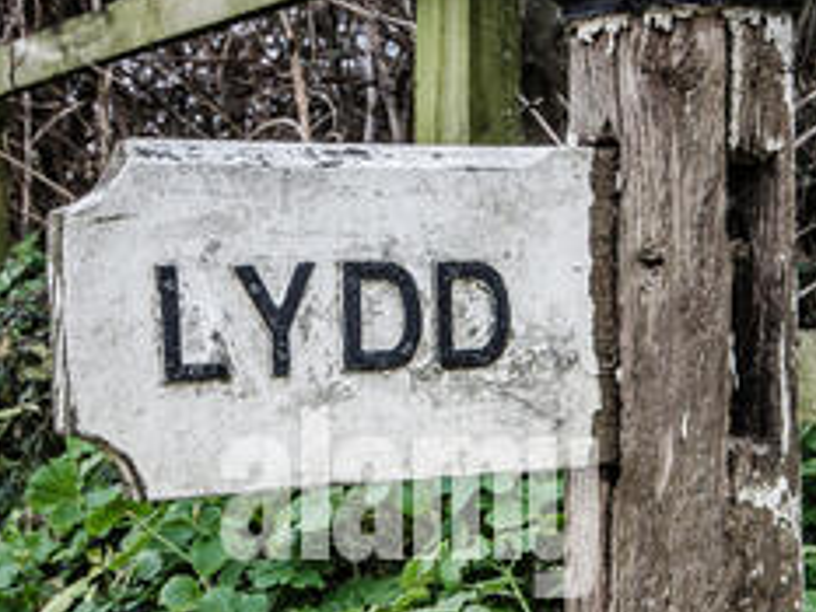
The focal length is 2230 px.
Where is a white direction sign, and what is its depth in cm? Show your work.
Position in the image: (323, 316)
Edge pixels: (57, 316), (590, 309)
Apparent size = √((590 − 57)² + (316 − 309)²) = 533 px
Real size ≈ 28.1 cm
Distance = focal length × real size / apparent size = 2230 × 28.1 / 533 = 117.6 cm
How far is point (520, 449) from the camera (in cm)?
122.9
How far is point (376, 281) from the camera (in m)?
1.19
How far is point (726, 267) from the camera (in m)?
1.25
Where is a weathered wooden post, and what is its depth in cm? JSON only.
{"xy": [681, 487], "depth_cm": 125.8}
